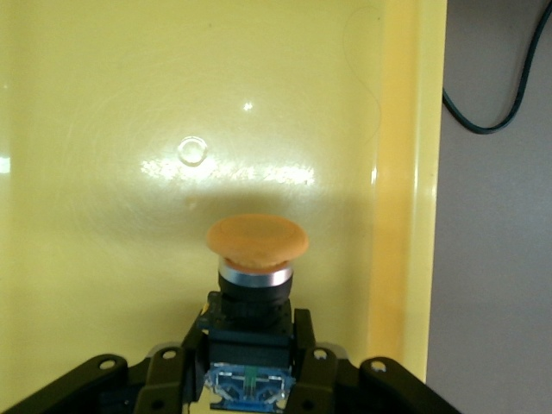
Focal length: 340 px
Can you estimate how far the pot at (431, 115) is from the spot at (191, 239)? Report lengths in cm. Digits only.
Not visible.

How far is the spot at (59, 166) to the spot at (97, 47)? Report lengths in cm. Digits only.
6.8

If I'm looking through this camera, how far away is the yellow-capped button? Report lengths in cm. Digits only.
12.6

